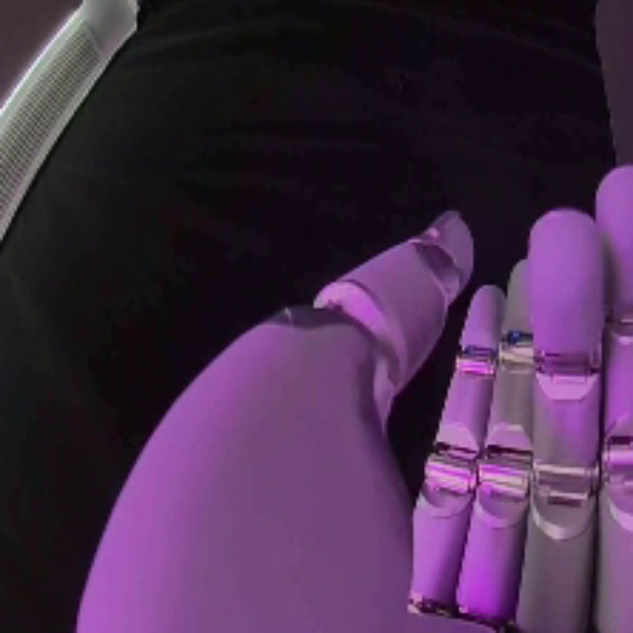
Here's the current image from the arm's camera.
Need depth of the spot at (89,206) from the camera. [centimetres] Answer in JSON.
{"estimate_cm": 108.4}

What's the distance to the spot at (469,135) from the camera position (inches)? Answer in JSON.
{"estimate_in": 37.8}

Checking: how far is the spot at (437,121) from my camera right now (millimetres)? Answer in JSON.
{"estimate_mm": 992}

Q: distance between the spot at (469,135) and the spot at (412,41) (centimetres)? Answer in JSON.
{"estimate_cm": 39.9}

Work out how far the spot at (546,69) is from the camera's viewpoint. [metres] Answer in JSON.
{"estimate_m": 1.055}

